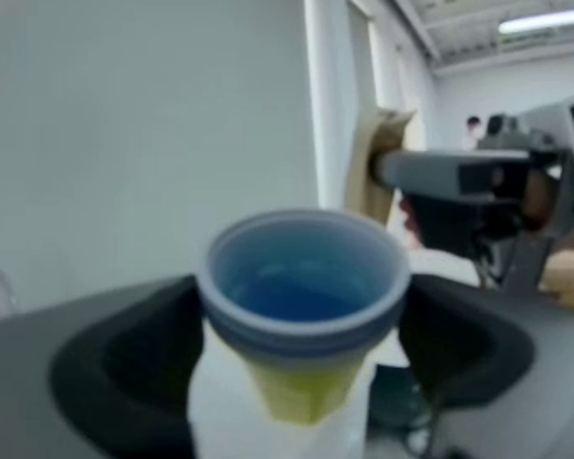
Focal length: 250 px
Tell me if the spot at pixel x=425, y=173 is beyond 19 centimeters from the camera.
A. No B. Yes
A.
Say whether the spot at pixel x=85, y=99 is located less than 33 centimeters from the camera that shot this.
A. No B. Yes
A.
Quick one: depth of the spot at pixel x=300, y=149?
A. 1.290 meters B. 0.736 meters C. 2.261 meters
A.
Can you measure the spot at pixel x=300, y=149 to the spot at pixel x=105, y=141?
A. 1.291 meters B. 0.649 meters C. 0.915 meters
C.
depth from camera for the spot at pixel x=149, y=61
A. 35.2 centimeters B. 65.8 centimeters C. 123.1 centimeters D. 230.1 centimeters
B.
